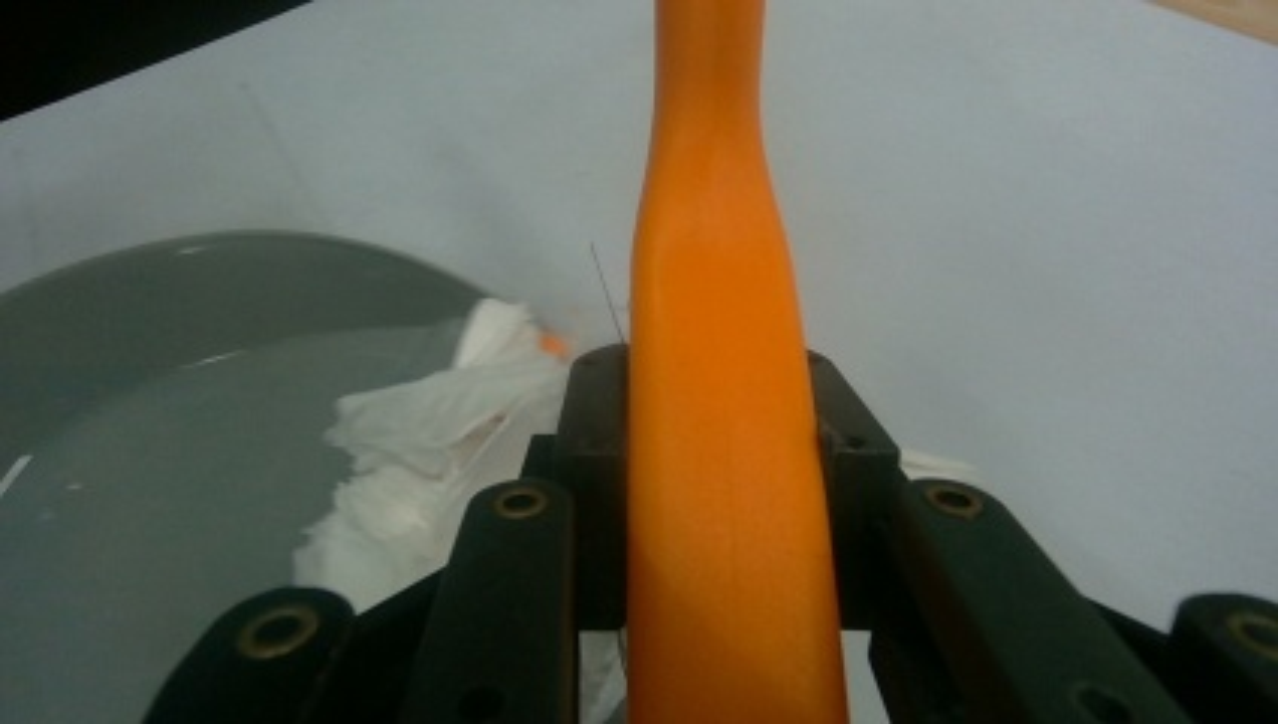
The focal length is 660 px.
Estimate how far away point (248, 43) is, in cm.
29.7
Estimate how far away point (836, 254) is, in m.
0.194
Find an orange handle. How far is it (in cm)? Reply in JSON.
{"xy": [733, 604], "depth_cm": 6.9}
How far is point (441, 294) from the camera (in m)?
0.202
